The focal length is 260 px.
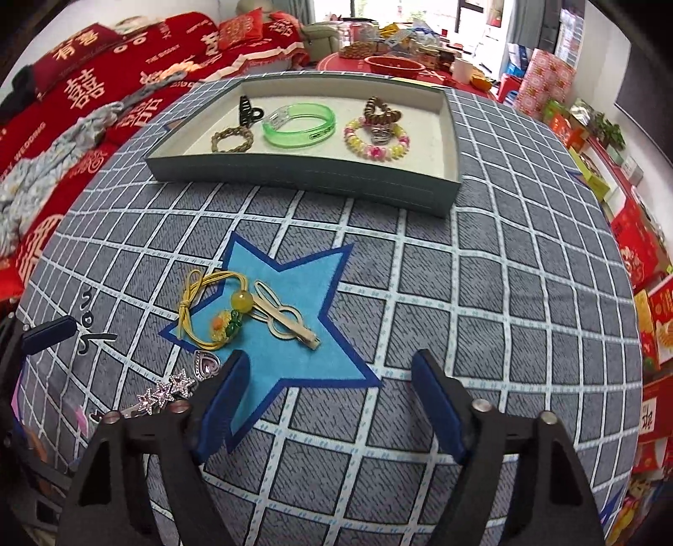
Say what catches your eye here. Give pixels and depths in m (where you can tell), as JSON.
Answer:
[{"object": "heart pendant", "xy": [207, 364], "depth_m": 0.129}, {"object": "yellow cord bracelet", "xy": [210, 311]}, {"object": "tray", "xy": [295, 177], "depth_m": 0.178}, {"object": "wooden clip", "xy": [286, 324], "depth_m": 0.137}, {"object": "checked cloth", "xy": [463, 294], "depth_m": 0.145}, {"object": "green bangle", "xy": [300, 125]}]

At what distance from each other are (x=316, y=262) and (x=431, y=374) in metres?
0.096

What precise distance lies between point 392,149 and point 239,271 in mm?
161

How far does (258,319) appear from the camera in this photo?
14.3 cm

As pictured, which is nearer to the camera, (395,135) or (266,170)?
(266,170)

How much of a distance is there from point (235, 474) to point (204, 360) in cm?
6.7

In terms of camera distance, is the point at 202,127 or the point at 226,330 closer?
the point at 226,330

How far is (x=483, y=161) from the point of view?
208mm

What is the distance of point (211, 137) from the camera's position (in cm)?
25.0

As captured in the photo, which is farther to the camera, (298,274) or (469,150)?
(469,150)

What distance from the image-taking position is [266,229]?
17.4 cm

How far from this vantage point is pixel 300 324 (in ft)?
0.460

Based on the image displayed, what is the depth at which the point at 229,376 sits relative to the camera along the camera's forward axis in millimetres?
92

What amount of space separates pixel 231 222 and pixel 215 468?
16.6 centimetres

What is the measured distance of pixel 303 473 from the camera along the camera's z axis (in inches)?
4.13

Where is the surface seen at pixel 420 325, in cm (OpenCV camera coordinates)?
(5.1, 2.1, 13.8)

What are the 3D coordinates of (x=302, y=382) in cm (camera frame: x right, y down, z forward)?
(-1.4, 5.0, 12.7)

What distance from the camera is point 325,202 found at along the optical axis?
183mm
